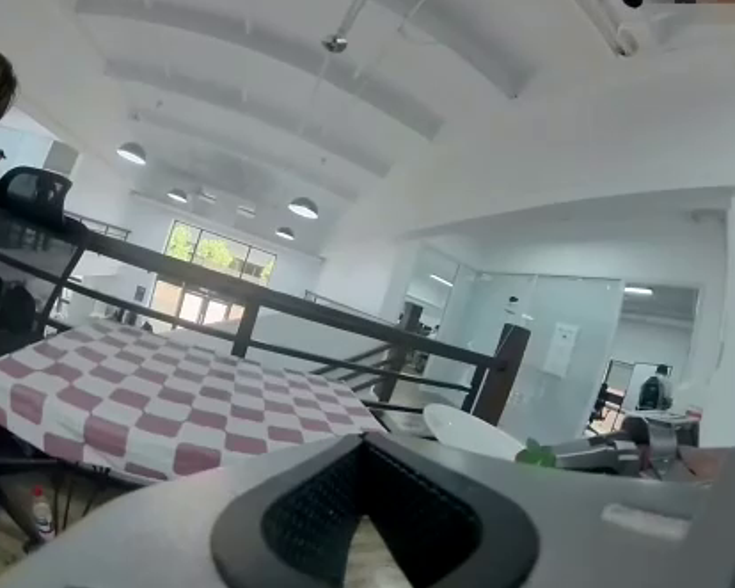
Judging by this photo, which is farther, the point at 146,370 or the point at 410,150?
the point at 410,150

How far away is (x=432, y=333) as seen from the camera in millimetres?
5114

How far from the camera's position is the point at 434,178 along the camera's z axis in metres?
3.473

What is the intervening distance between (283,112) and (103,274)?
20.169 feet

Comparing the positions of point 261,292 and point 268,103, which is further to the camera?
point 268,103

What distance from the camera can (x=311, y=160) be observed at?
17.198 ft

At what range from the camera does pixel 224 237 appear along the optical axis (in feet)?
20.683

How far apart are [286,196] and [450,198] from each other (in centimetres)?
496.8

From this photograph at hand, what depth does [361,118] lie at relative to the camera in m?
3.829

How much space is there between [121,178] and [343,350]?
7.598 metres

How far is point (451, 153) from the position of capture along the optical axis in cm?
325.2

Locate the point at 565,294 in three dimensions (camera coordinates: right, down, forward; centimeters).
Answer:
(289.6, -3.0, 348.6)

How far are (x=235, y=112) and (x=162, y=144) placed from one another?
2641 millimetres

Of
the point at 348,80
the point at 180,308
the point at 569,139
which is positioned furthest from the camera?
the point at 180,308

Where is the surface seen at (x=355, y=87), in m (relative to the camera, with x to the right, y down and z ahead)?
(-0.128, -2.820, 3.208)

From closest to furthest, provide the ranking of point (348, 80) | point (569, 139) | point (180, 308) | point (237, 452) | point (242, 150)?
point (237, 452) → point (569, 139) → point (348, 80) → point (242, 150) → point (180, 308)

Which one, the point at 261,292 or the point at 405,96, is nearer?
the point at 261,292

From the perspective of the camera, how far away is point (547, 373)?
3327 millimetres

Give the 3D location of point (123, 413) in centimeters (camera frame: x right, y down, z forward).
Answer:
(-49.7, 23.8, 39.8)

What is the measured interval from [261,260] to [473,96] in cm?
574.6

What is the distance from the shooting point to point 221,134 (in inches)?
186.62

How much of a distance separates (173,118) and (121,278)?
4334 millimetres

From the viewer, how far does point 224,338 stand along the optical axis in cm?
105.6
